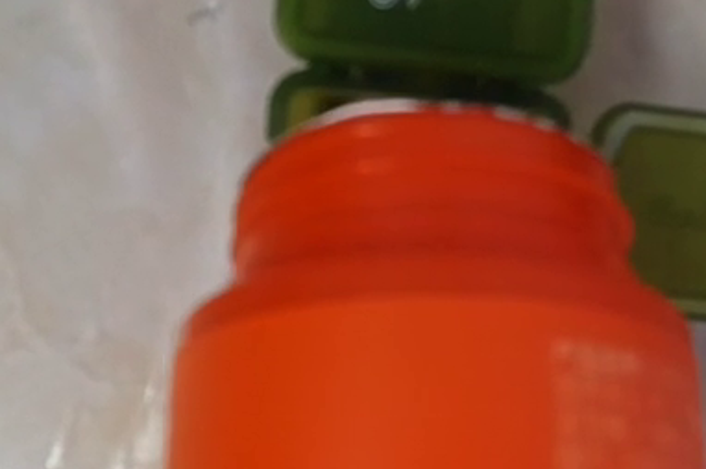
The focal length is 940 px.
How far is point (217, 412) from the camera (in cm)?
7.3
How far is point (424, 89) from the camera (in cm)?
11.7
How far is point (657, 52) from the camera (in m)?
0.147
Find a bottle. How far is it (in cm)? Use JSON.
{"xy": [438, 431], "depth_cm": 6.6}
